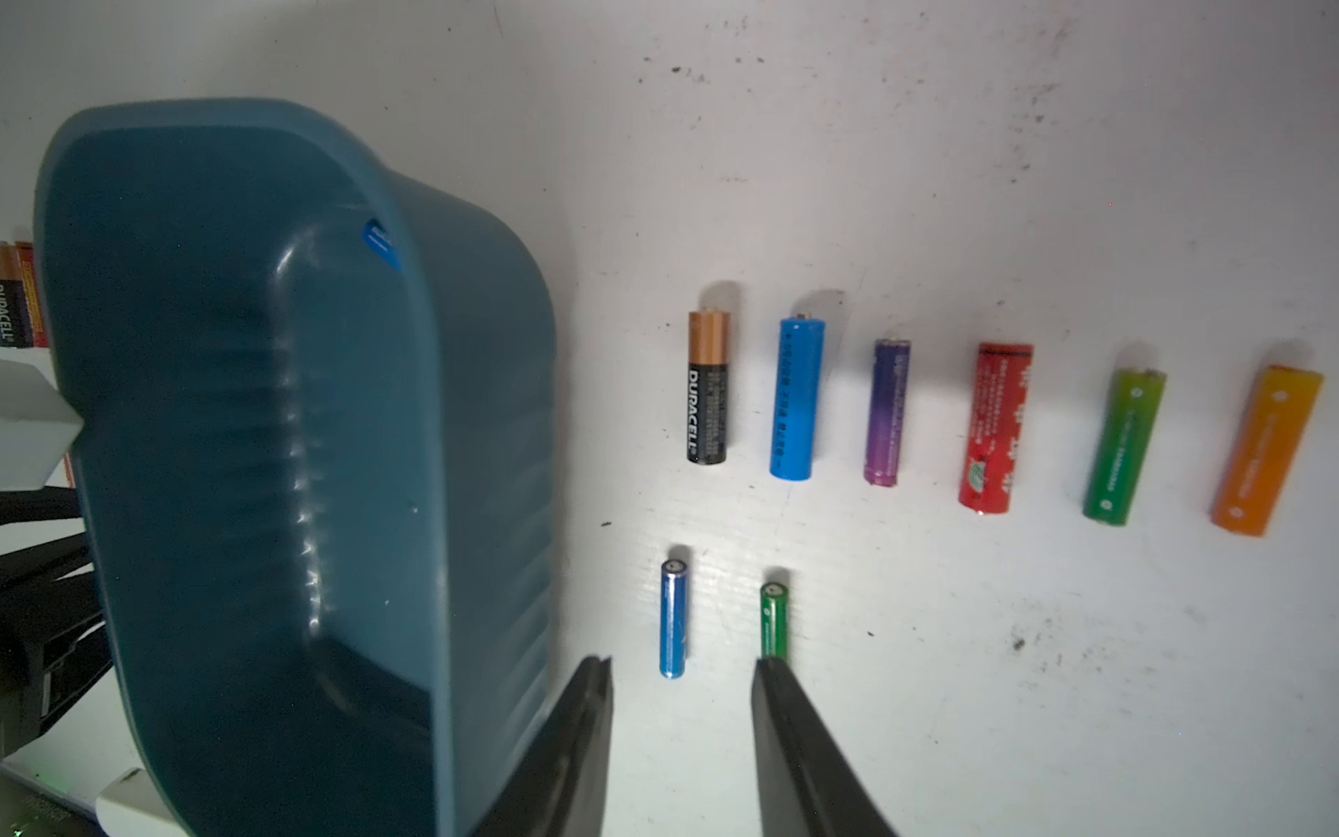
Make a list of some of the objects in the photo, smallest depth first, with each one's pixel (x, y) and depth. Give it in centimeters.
1. green battery: [1135, 395], 13.0 cm
2. red battery: [1003, 371], 13.3 cm
3. purple battery: [891, 366], 14.3 cm
4. blue battery: [801, 338], 14.4 cm
5. black and copper battery: [708, 329], 15.0 cm
6. green battery: [774, 596], 16.8 cm
7. blue battery: [674, 571], 17.6 cm

